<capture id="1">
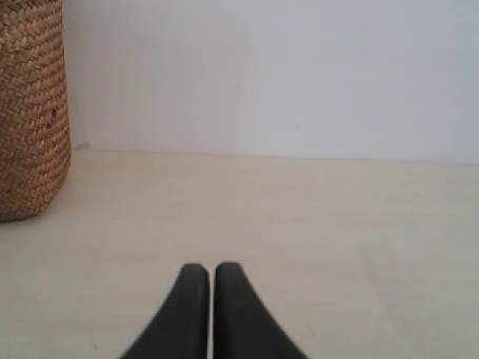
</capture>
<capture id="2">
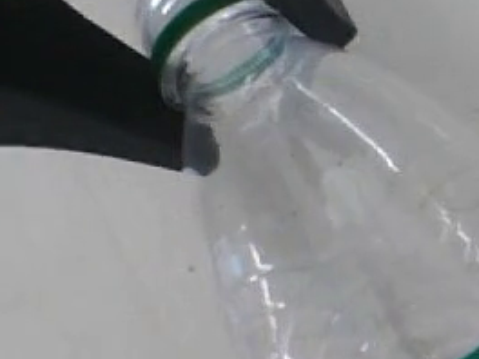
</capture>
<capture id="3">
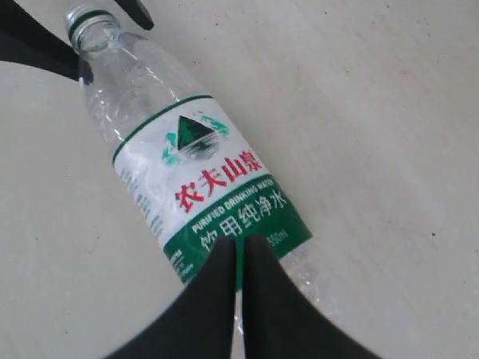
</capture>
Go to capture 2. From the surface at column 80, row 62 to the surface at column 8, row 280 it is 3.9 inches.
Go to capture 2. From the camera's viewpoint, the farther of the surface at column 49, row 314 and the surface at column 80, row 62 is the surface at column 49, row 314.
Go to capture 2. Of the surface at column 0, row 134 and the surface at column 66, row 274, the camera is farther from the surface at column 66, row 274.
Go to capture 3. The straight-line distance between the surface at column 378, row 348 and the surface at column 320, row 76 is 6.0 inches.
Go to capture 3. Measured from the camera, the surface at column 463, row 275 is 8.1 inches away.
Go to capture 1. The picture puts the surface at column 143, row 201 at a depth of 23.0 inches.
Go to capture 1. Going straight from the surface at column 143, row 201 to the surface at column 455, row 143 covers 16.0 inches.
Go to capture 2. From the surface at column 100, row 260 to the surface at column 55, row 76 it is 3.3 inches.
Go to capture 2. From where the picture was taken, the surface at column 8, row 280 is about 9.7 inches away.
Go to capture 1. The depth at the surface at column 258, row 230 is 21.3 inches.
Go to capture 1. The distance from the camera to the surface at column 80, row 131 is 27.3 inches.
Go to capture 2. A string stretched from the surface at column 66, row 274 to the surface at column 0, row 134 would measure 3.4 inches.
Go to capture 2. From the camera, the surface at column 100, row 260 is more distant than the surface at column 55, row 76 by 3.0 inches.
